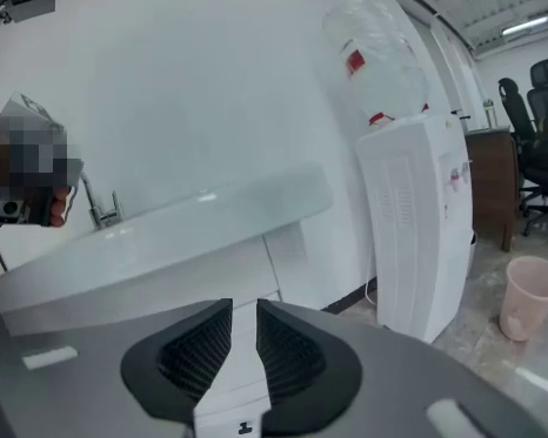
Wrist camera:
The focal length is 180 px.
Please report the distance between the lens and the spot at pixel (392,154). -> 48.7 cm.
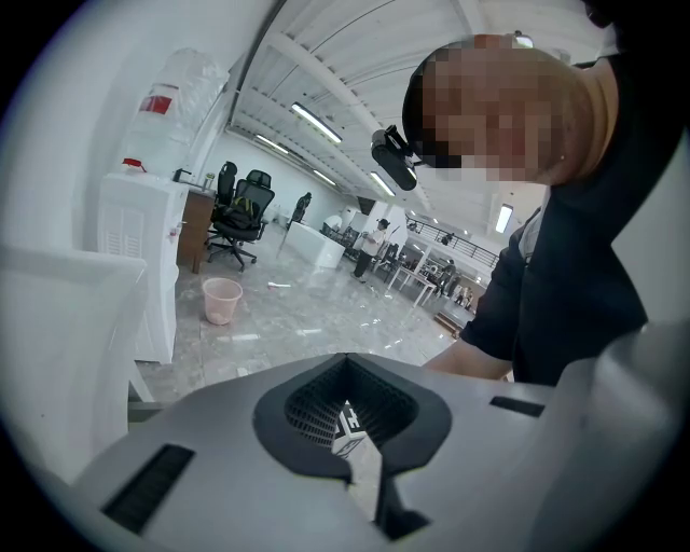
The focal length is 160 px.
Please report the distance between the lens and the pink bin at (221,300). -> 85.8 cm.
